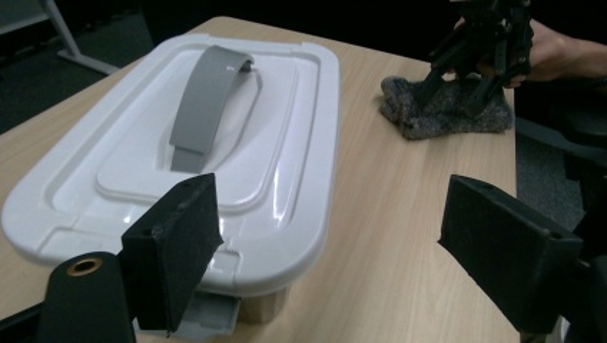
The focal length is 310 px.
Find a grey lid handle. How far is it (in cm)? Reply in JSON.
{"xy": [222, 62], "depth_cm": 19.2}
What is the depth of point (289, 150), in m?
0.202
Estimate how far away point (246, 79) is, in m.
0.253
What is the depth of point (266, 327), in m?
0.247
